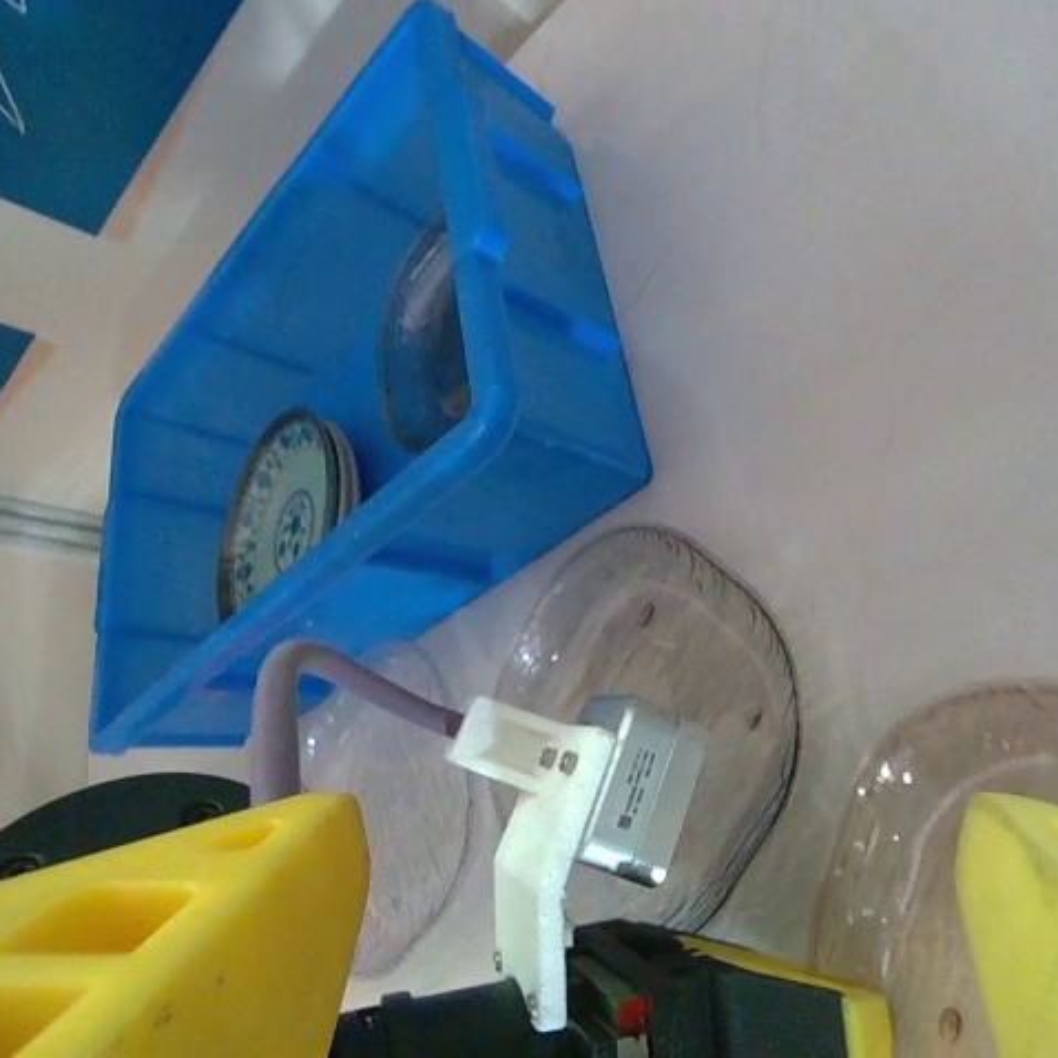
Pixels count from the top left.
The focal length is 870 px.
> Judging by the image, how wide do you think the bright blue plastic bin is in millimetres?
379 millimetres
